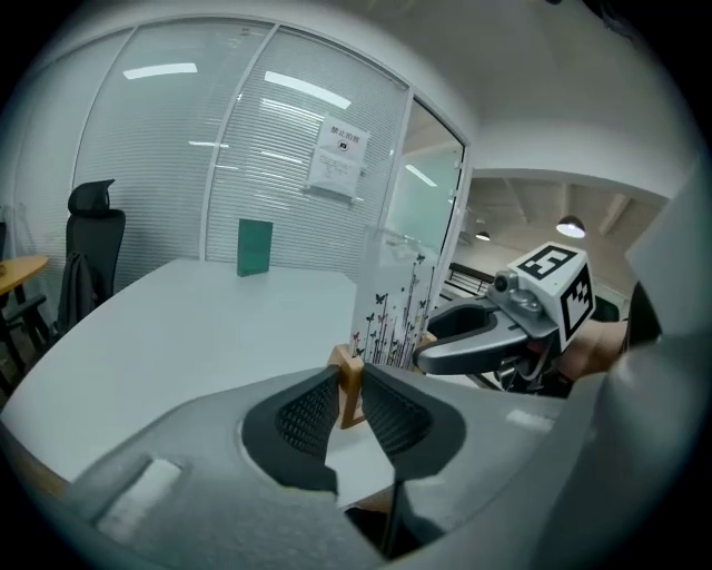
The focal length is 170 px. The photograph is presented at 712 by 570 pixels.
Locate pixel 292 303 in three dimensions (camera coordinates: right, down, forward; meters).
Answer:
(-0.220, 0.073, 0.576)

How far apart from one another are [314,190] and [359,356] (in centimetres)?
105.0

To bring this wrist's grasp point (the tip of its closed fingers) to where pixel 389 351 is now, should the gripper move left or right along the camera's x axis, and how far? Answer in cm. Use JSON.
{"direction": "right", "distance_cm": 2.1}

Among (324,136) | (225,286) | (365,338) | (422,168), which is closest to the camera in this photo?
(365,338)

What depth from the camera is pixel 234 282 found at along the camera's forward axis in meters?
0.61

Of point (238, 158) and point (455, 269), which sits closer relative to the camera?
point (238, 158)

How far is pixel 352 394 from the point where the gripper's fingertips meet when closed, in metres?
0.03

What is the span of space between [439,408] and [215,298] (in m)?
0.64

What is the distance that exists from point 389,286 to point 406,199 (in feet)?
7.32

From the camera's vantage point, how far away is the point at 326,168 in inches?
35.52

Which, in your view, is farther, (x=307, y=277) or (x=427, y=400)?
(x=307, y=277)

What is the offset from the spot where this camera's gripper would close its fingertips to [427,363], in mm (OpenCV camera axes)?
(55, 16, 19)

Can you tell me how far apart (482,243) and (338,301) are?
5.99 meters

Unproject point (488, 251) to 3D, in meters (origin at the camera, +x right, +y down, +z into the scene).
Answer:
(4.372, -1.031, 4.544)

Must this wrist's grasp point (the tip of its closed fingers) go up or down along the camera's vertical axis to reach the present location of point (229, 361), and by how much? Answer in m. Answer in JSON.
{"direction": "down", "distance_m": 0.104}

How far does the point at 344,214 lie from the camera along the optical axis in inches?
42.05

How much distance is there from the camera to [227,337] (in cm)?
32.9

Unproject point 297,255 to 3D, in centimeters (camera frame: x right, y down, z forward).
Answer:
(-35.3, -17.1, 101.6)

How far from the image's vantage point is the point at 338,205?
1031mm

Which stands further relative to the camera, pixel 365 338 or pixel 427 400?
pixel 365 338

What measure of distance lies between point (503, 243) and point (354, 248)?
566.0 cm

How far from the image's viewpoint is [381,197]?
3.770 feet

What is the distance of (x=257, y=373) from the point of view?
0.892 feet

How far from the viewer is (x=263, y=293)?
1.939ft

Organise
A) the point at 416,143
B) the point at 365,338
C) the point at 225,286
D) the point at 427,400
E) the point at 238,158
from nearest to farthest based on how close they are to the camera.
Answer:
1. the point at 427,400
2. the point at 365,338
3. the point at 225,286
4. the point at 238,158
5. the point at 416,143

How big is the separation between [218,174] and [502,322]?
3.896ft

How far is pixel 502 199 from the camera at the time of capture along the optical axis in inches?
127.87
